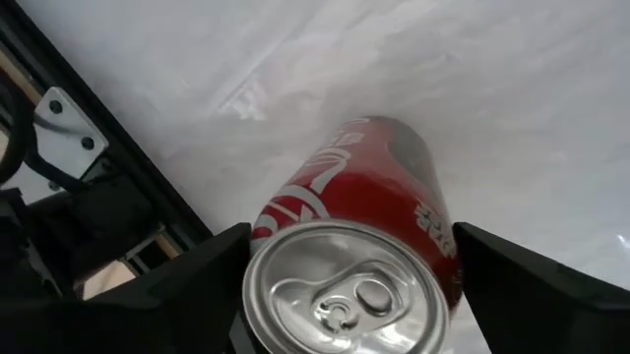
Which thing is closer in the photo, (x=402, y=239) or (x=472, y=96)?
(x=402, y=239)

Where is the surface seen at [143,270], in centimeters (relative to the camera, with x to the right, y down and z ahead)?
(-13.9, 7.2, 25.2)

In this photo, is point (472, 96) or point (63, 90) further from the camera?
point (63, 90)

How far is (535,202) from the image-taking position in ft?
0.59

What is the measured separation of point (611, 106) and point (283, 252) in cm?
17.8

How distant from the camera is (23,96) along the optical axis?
0.22m

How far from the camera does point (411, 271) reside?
0.08m

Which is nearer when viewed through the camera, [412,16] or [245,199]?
[412,16]

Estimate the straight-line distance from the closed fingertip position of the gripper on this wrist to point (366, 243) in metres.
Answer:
0.03

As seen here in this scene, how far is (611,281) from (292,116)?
0.698ft

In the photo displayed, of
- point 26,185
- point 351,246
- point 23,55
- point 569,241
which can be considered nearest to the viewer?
point 351,246

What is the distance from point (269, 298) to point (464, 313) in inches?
7.33

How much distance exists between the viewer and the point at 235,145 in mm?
213

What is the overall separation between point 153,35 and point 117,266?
0.606 feet

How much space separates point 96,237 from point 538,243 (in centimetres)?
25.8

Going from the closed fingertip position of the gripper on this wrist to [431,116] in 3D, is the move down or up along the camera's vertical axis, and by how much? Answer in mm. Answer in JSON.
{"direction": "up", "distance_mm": 54}

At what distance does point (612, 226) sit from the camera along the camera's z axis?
0.17 metres

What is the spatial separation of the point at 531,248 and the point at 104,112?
0.30 metres

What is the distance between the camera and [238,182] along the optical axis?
223 mm

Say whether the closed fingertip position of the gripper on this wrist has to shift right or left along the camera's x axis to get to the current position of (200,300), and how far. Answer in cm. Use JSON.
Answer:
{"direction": "left", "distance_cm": 3.7}

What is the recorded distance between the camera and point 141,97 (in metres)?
0.22

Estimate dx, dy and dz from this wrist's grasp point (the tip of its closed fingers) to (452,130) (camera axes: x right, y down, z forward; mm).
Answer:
(64, -47, 67)

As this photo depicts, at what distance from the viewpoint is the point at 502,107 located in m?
0.17

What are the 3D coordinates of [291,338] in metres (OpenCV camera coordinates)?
(-0.007, 0.042, 0.084)

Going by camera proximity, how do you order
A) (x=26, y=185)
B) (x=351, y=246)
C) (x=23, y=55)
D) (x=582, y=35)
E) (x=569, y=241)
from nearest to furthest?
(x=351, y=246), (x=582, y=35), (x=569, y=241), (x=23, y=55), (x=26, y=185)

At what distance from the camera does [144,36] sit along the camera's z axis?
0.656 feet

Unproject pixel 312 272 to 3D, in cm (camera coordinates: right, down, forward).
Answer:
(-0.1, 2.4, 8.1)
